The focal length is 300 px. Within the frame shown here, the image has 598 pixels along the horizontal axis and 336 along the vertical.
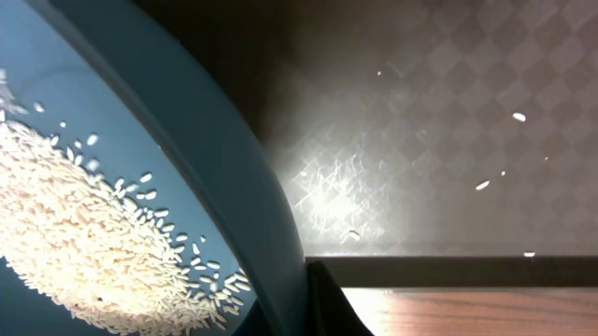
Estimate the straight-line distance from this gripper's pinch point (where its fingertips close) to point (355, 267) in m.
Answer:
0.105

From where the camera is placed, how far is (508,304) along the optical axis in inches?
8.16

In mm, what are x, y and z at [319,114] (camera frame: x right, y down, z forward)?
(9, -26, 147)

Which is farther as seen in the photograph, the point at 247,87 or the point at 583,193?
the point at 583,193

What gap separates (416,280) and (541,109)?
0.117 m

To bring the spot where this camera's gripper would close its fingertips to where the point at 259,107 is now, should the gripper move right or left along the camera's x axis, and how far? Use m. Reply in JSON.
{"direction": "left", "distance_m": 0.019}

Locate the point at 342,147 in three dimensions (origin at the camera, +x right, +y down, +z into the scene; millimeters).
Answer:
(21, -10, 155)

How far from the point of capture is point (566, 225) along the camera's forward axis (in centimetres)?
17.3

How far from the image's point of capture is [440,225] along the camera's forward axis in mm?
175

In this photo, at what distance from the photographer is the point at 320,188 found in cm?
16.6

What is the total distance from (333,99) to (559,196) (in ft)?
0.447

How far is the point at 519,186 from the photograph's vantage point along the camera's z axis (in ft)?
0.530

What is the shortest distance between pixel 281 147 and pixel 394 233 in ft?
0.279

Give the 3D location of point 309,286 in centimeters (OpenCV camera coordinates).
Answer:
(0.2, 3.1, 7.9)

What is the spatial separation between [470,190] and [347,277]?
89 millimetres

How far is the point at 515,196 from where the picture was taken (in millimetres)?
165

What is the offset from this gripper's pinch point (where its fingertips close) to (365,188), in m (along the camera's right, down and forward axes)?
(0.036, -0.023, 0.070)

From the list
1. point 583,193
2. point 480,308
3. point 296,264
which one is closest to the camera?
point 296,264

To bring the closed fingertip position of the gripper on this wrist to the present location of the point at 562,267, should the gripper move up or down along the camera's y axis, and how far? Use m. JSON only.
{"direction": "down", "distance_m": 0.028}

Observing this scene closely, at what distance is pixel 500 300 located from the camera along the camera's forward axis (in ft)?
0.675

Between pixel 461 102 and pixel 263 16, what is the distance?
0.321 feet

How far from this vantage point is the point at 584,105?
141mm

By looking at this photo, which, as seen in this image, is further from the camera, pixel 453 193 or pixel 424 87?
pixel 453 193

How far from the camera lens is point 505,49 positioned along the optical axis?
13.1 centimetres

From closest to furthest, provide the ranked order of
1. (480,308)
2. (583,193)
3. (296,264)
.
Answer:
1. (296,264)
2. (583,193)
3. (480,308)

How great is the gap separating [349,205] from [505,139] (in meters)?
0.085

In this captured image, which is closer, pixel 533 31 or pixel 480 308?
pixel 533 31
